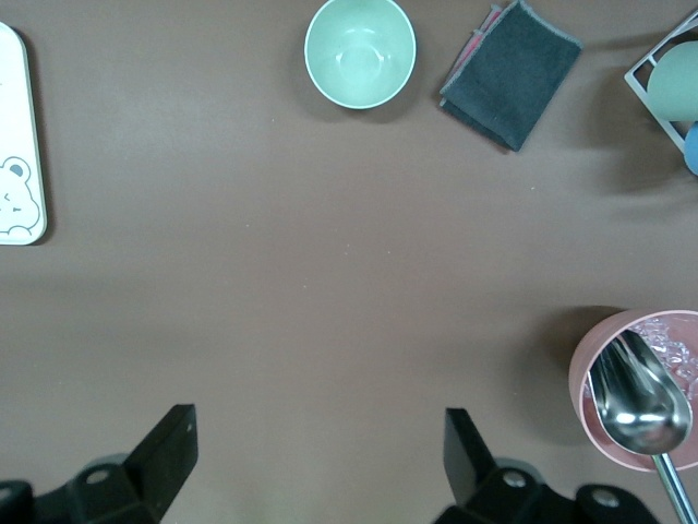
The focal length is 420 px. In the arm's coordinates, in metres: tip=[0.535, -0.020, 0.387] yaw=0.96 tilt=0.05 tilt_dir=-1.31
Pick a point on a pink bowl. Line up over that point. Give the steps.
Pink bowl: at (597, 335)
Spot straight below the gripper: (350, 263)
Gap right in the image ~ 0.292 m
Gap up in the image ~ -0.077 m
Image right, in the arm's axes = (cos(yaw), sin(yaw)) = (cos(0.96), sin(0.96)) = (0.574, 0.819)
Image up, in the arm's axes = (-sin(yaw), cos(yaw)) = (-0.819, 0.574)
Move = gap right * image right + gap up * image up = 0.292 * (0.574, 0.819) + (-0.077) * (-0.819, 0.574) = (0.231, 0.195) m
New position = tip + move = (0.535, -0.020) + (0.231, 0.195) = (0.766, 0.175) m
Distance to move = sqrt(0.231**2 + 0.195**2) = 0.302 m
Lined up to begin with (within 0.02 m)? 0.302 >= 0.02, so no
